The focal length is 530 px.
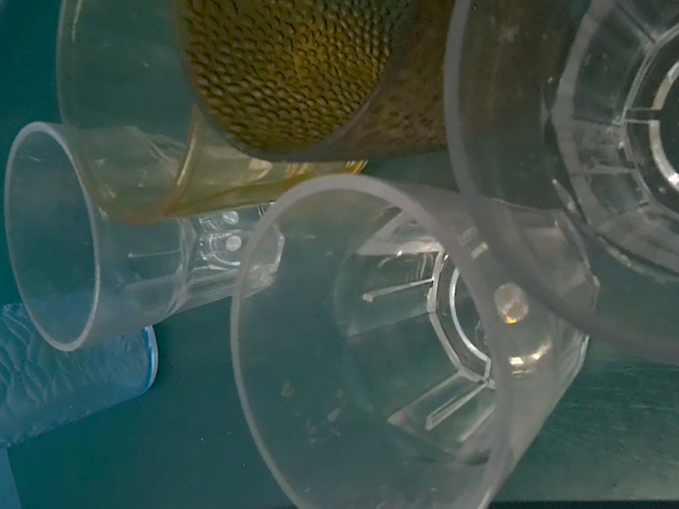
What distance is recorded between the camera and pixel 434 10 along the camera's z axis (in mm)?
93

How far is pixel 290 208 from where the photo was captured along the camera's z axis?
0.418ft

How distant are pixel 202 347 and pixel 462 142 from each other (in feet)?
0.867

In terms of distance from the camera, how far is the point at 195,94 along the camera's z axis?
133 mm

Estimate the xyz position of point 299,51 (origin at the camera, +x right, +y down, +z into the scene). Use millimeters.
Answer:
(-10, -54, 157)

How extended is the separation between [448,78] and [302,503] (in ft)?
0.334

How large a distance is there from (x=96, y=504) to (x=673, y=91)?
48.9 cm

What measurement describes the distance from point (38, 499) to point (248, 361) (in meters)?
0.518

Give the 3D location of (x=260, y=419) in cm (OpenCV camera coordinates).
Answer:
(-2.0, 4.2, 14.6)

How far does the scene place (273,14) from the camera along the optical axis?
15.1 cm

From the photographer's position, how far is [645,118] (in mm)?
147

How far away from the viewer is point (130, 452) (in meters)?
0.405

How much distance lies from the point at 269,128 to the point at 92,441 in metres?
0.397

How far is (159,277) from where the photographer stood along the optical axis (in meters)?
0.222

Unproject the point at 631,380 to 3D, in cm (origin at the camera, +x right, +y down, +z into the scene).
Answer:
(9.5, 3.8, 15.7)

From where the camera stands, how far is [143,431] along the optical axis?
387 millimetres

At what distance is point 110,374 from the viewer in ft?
1.123
